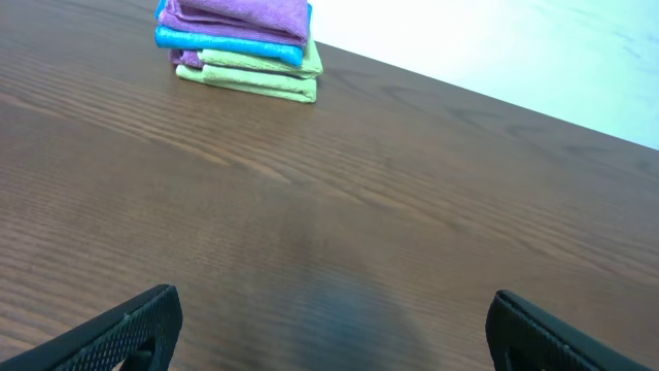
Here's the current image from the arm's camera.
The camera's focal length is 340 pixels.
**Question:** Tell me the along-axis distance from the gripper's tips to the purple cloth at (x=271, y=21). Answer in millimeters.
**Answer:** 323

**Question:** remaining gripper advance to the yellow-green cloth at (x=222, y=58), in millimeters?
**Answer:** 324

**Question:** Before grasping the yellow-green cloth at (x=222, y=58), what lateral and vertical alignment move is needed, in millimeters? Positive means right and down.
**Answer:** (-122, -37)

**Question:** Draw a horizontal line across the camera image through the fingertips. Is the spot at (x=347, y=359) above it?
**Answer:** no

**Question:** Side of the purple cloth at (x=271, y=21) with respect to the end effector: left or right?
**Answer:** left

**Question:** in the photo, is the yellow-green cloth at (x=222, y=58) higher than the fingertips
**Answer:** yes

